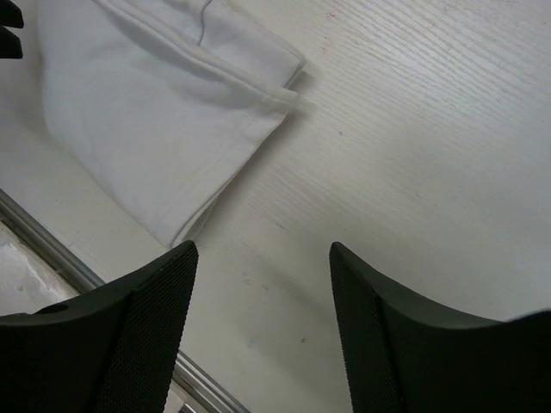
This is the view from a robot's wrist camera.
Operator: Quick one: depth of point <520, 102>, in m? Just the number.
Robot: 0.195
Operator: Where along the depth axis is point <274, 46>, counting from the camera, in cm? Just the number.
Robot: 20.2
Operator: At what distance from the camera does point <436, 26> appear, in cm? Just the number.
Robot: 20.3
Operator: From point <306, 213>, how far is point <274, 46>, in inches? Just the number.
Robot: 4.5
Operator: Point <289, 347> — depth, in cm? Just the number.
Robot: 27.0
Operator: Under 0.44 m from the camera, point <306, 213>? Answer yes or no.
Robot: Yes.
